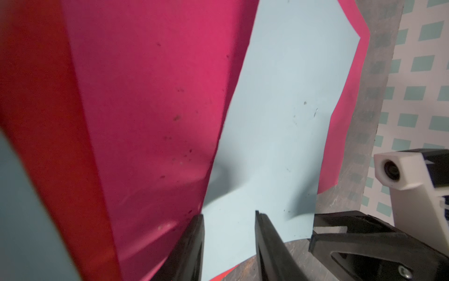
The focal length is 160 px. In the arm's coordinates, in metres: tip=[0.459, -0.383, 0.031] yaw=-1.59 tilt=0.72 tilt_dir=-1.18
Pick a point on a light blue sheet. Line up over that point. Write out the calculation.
Light blue sheet: pixel (304, 38)
Where the gripper would land: (217, 216)
Offset right in the picture ≈ 0.070 m
Offset up in the picture ≈ 0.109 m
Picture right, in the arm's axes = (cos(yaw), sin(yaw)) = (cos(-1.59), sin(-1.59)) = (-0.019, -1.000)
Picture up, in the arm's axes = (-sin(yaw), cos(yaw)) = (1.000, -0.019)
Move = offset right · picture right + offset up · picture up = 0.070 · (-0.019, -1.000) + 0.109 · (1.000, -0.019) = (0.108, -0.072) m
New position = tip + move = (0.459, -0.383) + (0.108, -0.072) = (0.567, -0.455) m
Length of the move = √(0.108² + (-0.072)²) = 0.130 m
Already lined up (within 0.02 m)? 0.130 ≥ 0.02, so no
